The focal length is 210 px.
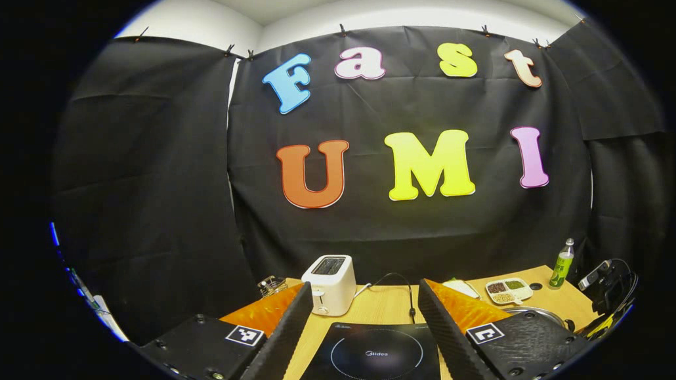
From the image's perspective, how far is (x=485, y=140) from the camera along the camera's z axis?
2.134ft

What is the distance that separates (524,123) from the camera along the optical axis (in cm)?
57.7

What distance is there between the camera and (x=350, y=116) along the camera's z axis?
2.624 feet

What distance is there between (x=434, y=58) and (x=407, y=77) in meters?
0.19

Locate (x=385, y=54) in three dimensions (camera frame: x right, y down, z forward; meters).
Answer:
(0.184, -0.695, 0.743)

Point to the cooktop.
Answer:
(371, 361)

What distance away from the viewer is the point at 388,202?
75.9 cm

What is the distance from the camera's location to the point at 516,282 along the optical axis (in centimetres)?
44.3

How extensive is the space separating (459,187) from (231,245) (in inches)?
38.90

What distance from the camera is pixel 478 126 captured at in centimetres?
66.0

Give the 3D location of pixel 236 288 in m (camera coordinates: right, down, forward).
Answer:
(-0.487, 0.500, 0.787)

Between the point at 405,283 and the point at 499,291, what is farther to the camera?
the point at 405,283

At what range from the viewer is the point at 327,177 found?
818mm

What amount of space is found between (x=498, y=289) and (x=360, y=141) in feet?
2.60

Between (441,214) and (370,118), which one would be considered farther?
(370,118)

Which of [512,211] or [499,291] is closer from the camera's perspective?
[499,291]

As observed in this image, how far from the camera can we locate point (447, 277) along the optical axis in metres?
0.69

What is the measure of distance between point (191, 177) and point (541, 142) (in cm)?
146.3
